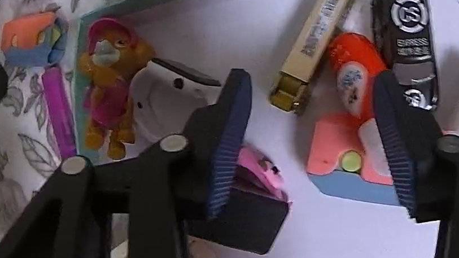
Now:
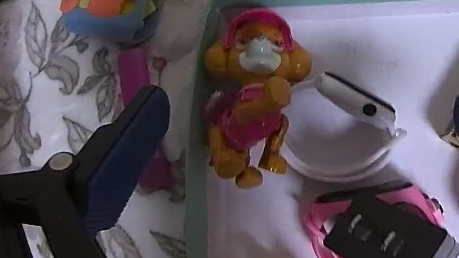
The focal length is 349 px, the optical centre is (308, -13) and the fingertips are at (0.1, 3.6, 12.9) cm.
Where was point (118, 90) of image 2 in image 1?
[46, 104]
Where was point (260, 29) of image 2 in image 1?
[106, 33]
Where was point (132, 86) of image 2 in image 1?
[54, 98]
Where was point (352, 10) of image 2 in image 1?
[184, 4]
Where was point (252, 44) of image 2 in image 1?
[97, 46]
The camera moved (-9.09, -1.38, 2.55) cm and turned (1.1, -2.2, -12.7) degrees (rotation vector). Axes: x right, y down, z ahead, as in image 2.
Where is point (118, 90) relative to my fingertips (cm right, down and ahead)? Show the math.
Same point in image 1: (46, 104)
Lens distortion: too large to triangulate
Estimated depth ≈ 17.6 cm
Right of the camera ≈ -11.1 cm
Down from the camera ≈ 6.0 cm
Offset = (right, down, depth) - fingertips = (-11.1, 6.0, 17.6) - (0.1, 3.6, 12.9) = (-11.2, 2.4, 4.7) cm
Between the fingers? no
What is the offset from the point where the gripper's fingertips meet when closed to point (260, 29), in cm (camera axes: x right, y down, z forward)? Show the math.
Same point in image 1: (106, 33)
Lens distortion: too large to triangulate
Estimated depth ≈ 15.6 cm
Right of the camera = (x - centre x) × depth / focal length = (260 - 308) × 15.6 / 349 = -2.1 cm
Down from the camera = (y - centre y) × depth / focal length = (29 - (-13)) × 15.6 / 349 = 1.9 cm
Offset = (right, down, depth) - fingertips = (-2.1, 1.9, 15.6) - (0.1, 3.6, 12.9) = (-2.2, -1.7, 2.7) cm
Between the fingers? no
